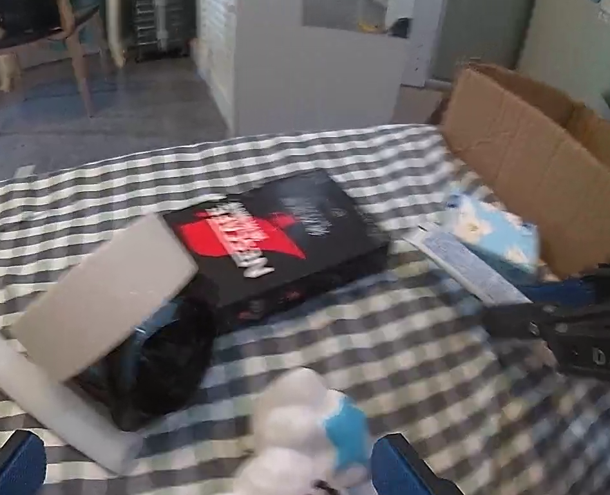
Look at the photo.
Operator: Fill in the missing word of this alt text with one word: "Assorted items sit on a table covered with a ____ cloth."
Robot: Checkered
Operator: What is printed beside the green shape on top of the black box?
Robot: The shape on the black box is red, not green, and there is pale lettering over and beside it.
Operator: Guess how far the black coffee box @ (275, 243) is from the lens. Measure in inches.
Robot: Approx. 8.5 inches
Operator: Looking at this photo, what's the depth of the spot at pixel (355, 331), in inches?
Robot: Approx. 8.3 inches
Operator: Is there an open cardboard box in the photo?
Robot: Yes, on the right.
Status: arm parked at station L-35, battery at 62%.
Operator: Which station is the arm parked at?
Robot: The arm is parked at station L-35.
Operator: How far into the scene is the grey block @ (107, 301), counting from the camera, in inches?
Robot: Approx. 4.8 inches
